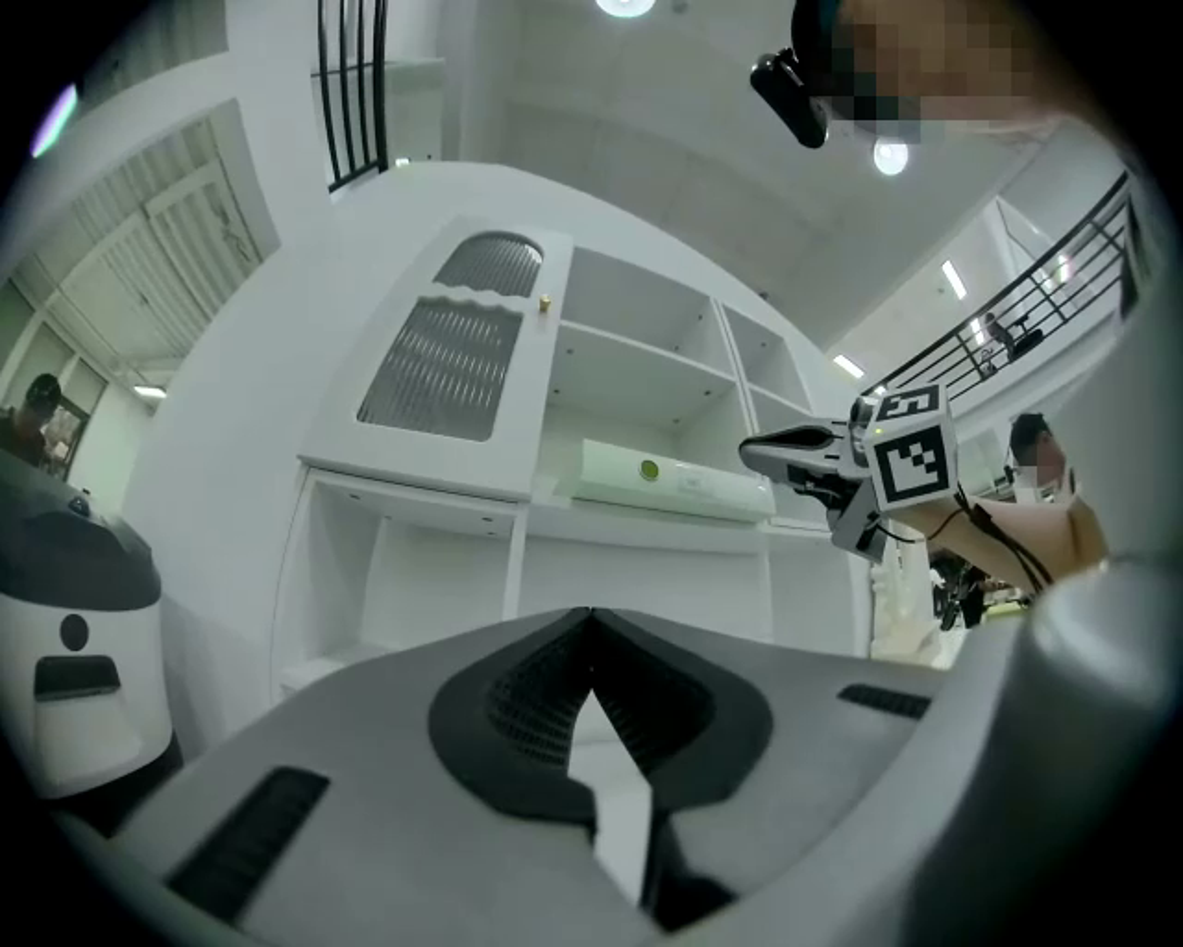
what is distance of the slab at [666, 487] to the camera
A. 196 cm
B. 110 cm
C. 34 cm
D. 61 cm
C. 34 cm
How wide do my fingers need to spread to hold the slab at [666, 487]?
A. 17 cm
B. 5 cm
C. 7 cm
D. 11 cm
C. 7 cm
